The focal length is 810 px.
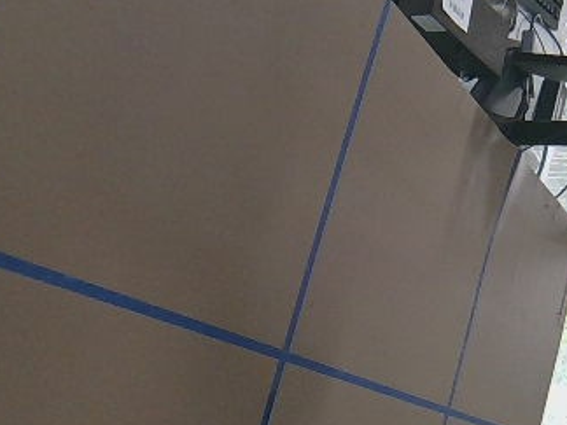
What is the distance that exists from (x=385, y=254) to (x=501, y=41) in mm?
455

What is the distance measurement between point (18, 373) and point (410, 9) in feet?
2.300

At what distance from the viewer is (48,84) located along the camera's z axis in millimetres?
575

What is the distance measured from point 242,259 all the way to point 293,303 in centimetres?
9.2

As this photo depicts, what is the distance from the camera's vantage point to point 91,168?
60.6 cm

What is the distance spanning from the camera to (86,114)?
0.601m

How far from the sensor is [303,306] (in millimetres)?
815

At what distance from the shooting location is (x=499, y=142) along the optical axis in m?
1.137

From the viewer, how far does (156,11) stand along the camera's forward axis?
64.3 centimetres

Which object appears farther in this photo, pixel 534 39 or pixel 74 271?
pixel 534 39

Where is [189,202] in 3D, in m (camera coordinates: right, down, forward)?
(-0.076, -0.008, 0.683)

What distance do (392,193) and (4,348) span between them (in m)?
0.491

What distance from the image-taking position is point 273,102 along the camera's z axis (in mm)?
754

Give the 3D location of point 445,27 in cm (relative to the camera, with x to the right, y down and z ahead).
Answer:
(21.0, -23.9, 106.4)

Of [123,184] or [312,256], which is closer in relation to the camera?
[123,184]

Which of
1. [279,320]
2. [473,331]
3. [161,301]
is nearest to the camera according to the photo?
[161,301]

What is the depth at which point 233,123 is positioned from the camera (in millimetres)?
716

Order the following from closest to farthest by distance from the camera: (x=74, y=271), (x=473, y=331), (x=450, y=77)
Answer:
(x=74, y=271), (x=450, y=77), (x=473, y=331)

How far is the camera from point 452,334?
1079 millimetres

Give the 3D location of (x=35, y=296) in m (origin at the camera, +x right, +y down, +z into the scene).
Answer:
(-0.170, 0.059, 0.578)

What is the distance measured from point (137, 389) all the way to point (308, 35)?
14.22 inches

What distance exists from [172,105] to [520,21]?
34.56 inches

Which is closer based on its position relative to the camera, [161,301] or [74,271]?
[74,271]
